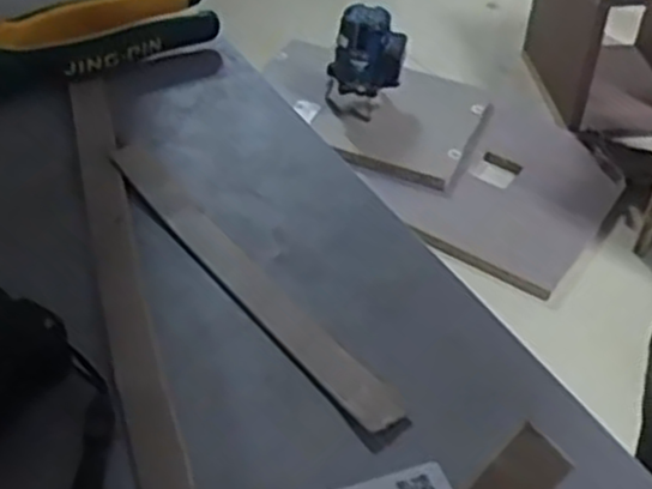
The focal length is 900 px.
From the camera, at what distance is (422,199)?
1355 millimetres

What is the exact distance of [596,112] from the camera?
151.9 cm

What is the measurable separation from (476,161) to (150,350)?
1.149 meters

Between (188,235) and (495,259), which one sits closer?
(188,235)

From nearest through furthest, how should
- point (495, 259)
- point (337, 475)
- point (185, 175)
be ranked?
point (337, 475) → point (185, 175) → point (495, 259)

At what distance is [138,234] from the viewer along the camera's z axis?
1.227 feet

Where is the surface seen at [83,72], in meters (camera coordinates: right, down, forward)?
(-0.121, -0.085, 0.440)

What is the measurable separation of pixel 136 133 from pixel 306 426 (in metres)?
0.180

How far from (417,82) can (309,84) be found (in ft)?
0.588

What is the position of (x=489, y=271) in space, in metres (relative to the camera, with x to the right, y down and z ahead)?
(0.224, 0.037, 1.256)

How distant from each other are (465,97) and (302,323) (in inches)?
47.29

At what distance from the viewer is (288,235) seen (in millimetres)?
387

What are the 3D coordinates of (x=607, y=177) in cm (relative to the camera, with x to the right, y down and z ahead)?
(42.7, -10.2, 139.5)

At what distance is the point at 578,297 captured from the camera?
4.037 feet

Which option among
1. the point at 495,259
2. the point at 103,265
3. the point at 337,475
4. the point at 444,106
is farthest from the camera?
the point at 444,106

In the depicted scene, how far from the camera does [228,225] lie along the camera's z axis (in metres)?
0.388

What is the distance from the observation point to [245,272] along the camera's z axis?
0.369m

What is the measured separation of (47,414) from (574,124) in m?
1.294

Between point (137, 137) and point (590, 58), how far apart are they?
1.129 meters

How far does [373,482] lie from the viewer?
29.8 cm

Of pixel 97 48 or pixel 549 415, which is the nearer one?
pixel 549 415

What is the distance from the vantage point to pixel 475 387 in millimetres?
326

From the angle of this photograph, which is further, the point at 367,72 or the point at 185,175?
the point at 367,72
